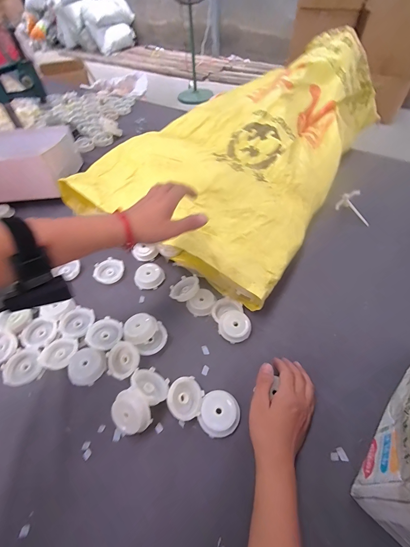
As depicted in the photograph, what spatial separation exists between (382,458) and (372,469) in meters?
0.027

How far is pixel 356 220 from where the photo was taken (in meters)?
0.612

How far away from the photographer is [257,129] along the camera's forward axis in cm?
58.9

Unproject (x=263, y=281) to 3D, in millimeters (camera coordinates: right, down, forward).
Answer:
(97, 13, 433)

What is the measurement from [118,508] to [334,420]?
304mm

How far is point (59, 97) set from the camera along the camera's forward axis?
115.9 cm

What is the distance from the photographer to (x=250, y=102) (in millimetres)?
635

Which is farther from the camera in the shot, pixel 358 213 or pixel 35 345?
pixel 358 213

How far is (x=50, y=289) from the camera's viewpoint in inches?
12.17

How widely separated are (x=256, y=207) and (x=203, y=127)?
0.297m

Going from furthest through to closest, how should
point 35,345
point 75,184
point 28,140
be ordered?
point 28,140
point 75,184
point 35,345

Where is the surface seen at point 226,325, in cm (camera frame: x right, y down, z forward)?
(3.6, 8.7, 43.8)

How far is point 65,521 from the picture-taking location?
0.307 metres

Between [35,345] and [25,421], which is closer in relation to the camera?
[25,421]

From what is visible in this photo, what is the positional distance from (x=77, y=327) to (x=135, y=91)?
4.406ft

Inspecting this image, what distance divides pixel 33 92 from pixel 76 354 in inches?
33.90

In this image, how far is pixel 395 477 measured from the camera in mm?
248

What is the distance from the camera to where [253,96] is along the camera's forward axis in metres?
0.654

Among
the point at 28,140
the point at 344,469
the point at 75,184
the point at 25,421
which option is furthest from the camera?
the point at 28,140

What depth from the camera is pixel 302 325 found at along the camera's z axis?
461mm

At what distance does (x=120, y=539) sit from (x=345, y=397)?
13.37 inches

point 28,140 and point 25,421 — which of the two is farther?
point 28,140

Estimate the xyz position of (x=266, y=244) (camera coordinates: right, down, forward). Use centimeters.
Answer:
(11.0, -5.2, 47.0)
